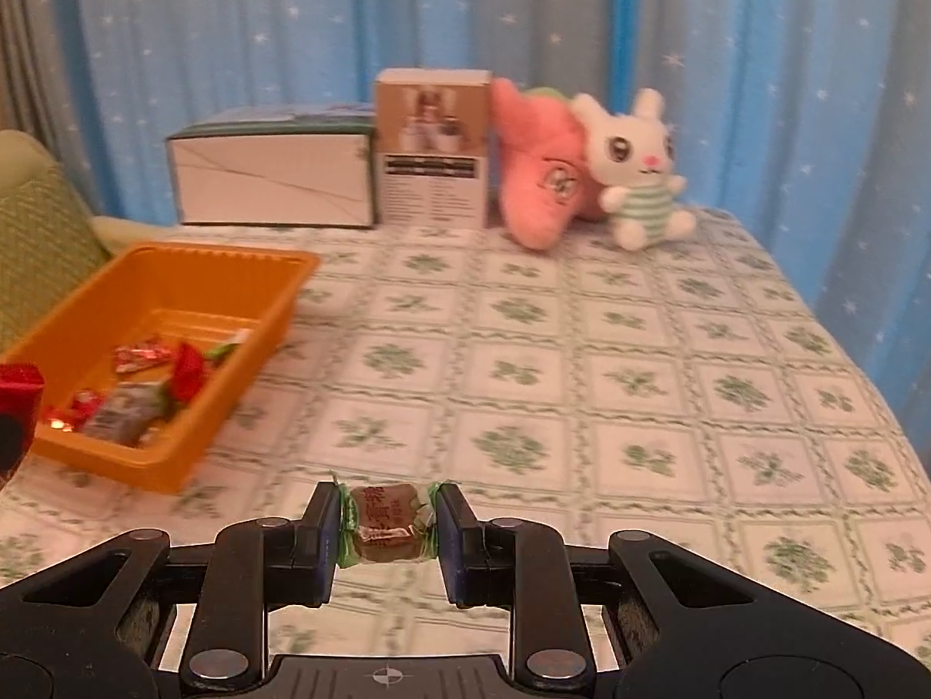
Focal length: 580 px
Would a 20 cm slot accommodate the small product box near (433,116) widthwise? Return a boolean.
true

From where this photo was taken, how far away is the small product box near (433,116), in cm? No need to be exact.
62 cm

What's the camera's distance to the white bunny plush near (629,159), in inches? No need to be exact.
23 in

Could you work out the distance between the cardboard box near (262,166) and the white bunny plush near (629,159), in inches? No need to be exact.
17 in

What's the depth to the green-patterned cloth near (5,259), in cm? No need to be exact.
105 cm

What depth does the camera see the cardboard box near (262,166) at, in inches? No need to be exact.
27 in

